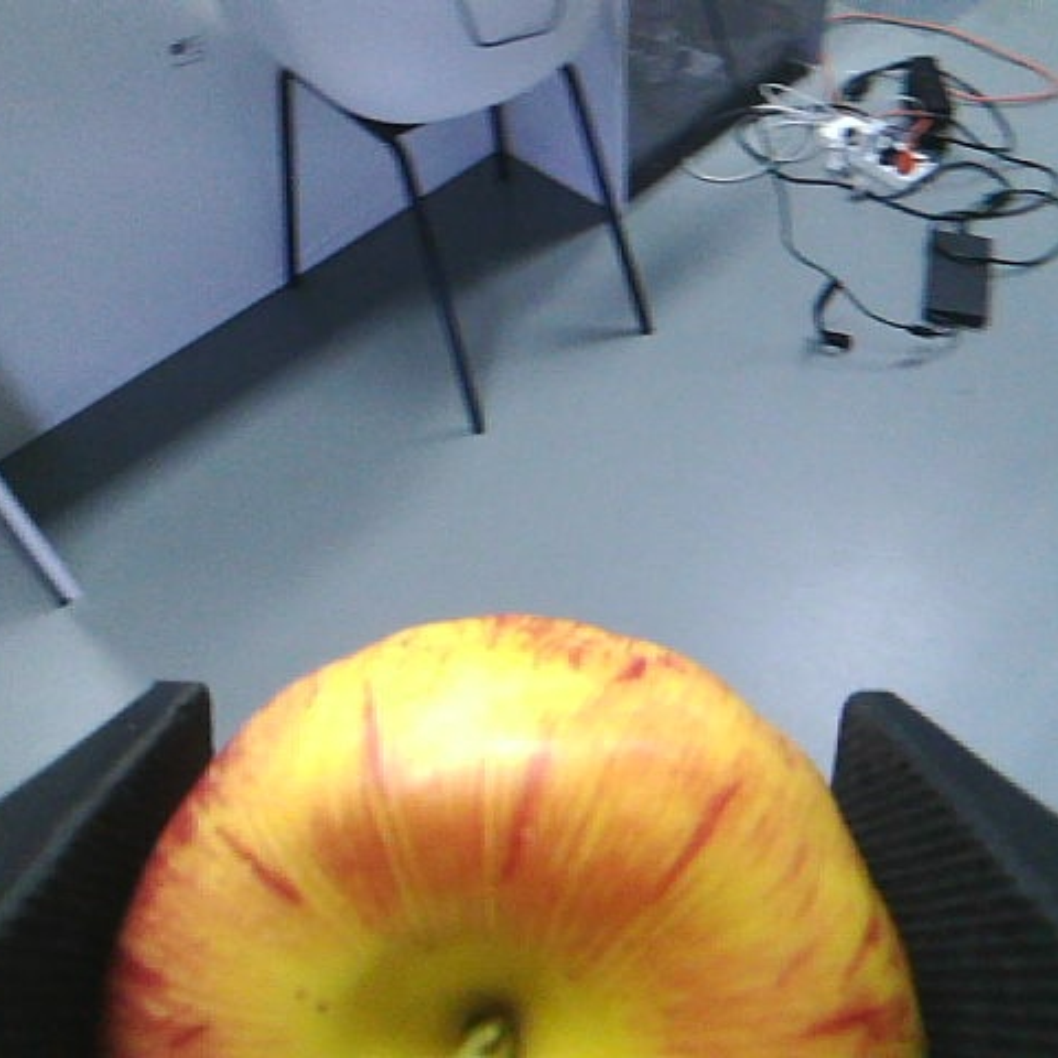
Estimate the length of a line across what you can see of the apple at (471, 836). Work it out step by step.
Real size ≈ 6.2 cm
Opposite edges: (162, 836), (849, 836)
Size in pixels = 849 - 162 = 687 px
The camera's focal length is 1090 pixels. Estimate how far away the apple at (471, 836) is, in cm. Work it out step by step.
Distance = focal length × real size / size in pixels = 1090 × 6.2 / 687 = 9.8 cm
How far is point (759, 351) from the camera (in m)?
1.773
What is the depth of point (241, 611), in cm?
152.4
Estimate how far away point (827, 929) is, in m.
0.091
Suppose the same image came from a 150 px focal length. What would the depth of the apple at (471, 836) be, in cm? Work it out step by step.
Distance = focal length × real size / size in pixels = 150 × 6.2 / 687 = 1.4 cm
